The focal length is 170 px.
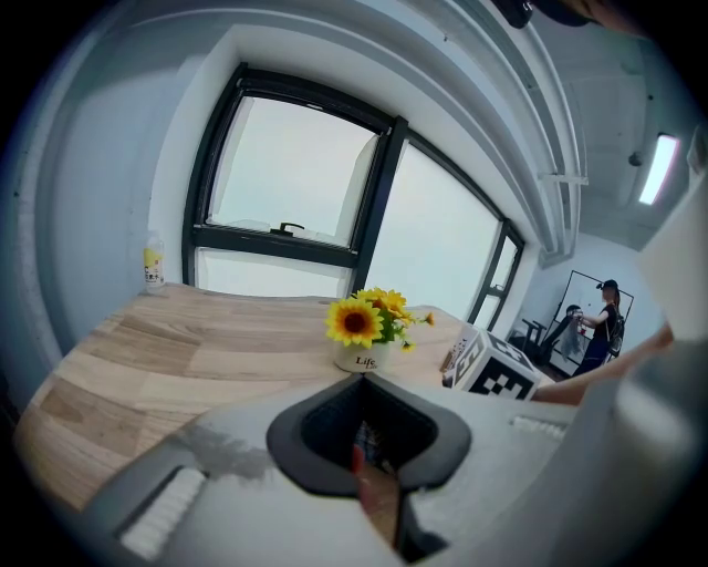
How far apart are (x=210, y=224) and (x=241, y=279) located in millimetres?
318

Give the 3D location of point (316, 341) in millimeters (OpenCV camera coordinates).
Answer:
(-96, 139, 394)

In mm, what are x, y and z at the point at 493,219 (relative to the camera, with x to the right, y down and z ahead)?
(1445, -687, 1391)

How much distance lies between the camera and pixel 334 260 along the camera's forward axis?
899 mm

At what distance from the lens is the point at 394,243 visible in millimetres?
1024

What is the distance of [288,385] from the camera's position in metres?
0.254

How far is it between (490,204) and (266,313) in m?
1.925

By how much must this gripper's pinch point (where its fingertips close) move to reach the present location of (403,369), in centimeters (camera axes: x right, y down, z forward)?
(10.5, 14.8, 25.7)

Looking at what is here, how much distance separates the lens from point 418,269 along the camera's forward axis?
3.851 feet

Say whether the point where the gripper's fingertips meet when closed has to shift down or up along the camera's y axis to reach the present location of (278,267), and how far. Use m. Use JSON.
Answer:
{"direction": "up", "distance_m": 0.146}

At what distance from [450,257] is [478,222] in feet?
1.637

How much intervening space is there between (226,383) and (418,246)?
1190 millimetres

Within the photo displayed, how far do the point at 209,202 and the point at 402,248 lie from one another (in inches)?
43.83

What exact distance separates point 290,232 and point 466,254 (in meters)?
1.444

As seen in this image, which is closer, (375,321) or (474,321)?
(375,321)

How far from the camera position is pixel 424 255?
1153 millimetres

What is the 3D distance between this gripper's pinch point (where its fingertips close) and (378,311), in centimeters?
17.2

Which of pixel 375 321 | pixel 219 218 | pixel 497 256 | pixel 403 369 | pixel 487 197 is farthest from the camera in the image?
pixel 497 256

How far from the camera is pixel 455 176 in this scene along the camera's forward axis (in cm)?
103.7

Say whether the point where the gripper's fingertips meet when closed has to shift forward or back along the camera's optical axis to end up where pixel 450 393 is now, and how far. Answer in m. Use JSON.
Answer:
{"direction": "back", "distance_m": 0.044}

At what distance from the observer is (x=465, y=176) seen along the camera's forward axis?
1.024m

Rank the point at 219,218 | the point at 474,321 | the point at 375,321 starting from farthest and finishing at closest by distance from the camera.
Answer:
the point at 474,321
the point at 219,218
the point at 375,321

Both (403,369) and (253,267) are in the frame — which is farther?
(253,267)

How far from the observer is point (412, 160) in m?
0.883

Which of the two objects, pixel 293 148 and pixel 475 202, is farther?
pixel 475 202

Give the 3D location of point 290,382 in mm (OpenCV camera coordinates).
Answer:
(-117, 174, 263)

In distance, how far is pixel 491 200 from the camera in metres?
1.225
